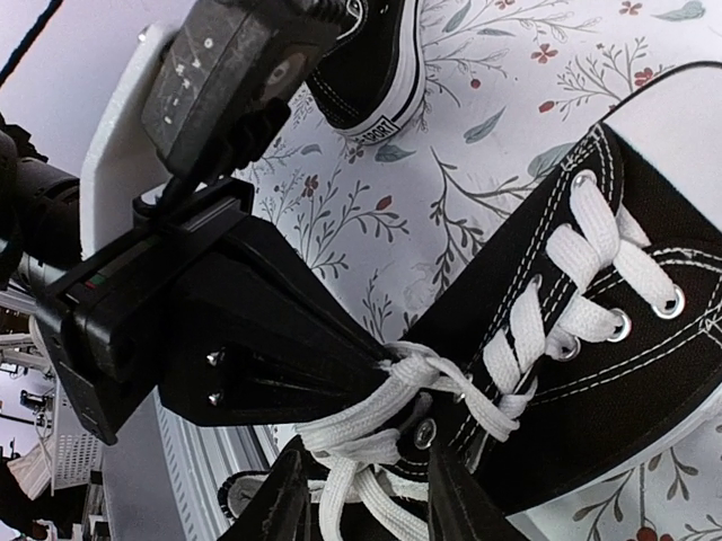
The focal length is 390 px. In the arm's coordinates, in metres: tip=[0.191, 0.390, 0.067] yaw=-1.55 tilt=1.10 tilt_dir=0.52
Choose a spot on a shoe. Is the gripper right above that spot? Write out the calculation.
Shoe: at (367, 85)
Where the gripper would land: (393, 463)
Offset right in the image ~ -0.013 m
Offset up in the image ~ 0.183 m
Image right, in the arm's axes = (cos(yaw), sin(yaw)) = (cos(-1.55), sin(-1.55)) = (0.021, -1.000)
Image up, in the arm's axes = (-sin(yaw), cos(yaw)) = (1.000, 0.021)
Move = offset right * image right + offset up * image up = -0.013 * (0.021, -1.000) + 0.183 * (1.000, 0.021) = (0.183, 0.017) m
Target = tip + move = (0.191, 0.390) + (0.183, 0.017) = (0.374, 0.407) m
Distance to move = sqrt(0.183**2 + 0.017**2) = 0.184 m
Lined up (within 0.02 m)? 0.184 >= 0.02, so no
